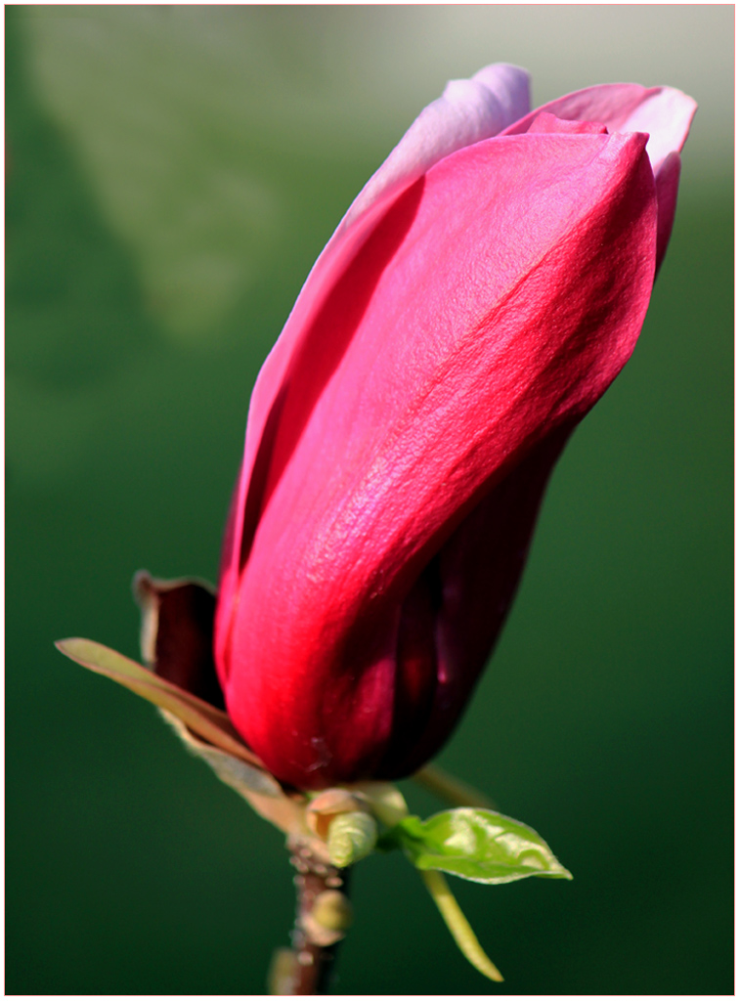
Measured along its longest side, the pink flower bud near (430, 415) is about 8 cm.
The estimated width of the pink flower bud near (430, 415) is 3 cm.
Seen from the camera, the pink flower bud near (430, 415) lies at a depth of 14 cm.
